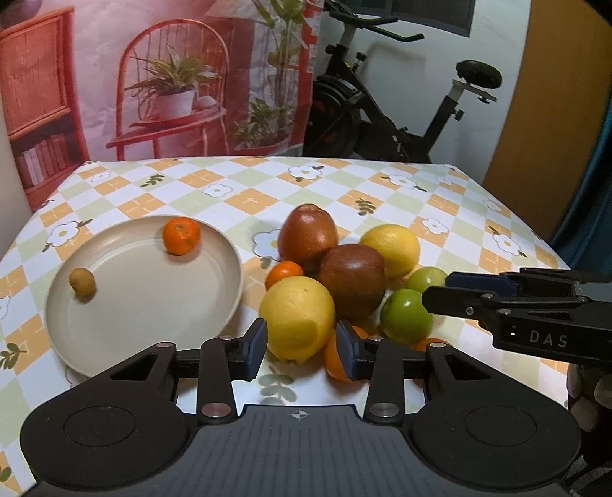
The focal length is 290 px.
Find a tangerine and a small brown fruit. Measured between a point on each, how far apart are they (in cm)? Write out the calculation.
Tangerine: pixel (182, 236), depth ≈ 26.4 cm
Small brown fruit: pixel (81, 281), depth ≈ 20.9 cm
Gap across the image ≈ 9.8 cm
Depth gap = 26.4 − 20.9 = 5.5 cm
Distance = √(gap across the image² + depth gap²) = √(9.8² + 5.5²) = 11.2 cm
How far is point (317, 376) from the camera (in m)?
0.205
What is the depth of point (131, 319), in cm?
21.4
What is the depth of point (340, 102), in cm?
123.2
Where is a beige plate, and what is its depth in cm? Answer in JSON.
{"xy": [145, 306], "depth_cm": 22.7}
